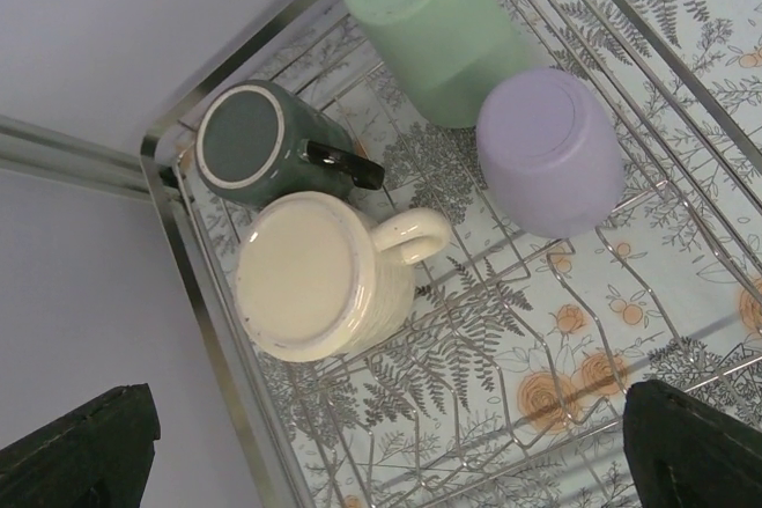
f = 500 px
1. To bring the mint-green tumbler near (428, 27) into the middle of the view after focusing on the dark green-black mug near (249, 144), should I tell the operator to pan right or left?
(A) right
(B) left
A
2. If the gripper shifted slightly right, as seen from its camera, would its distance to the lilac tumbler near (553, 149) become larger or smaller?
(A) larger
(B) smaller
B
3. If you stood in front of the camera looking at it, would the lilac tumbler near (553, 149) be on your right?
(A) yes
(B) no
B
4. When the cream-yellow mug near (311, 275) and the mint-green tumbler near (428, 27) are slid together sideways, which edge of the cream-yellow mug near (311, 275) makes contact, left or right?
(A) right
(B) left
A
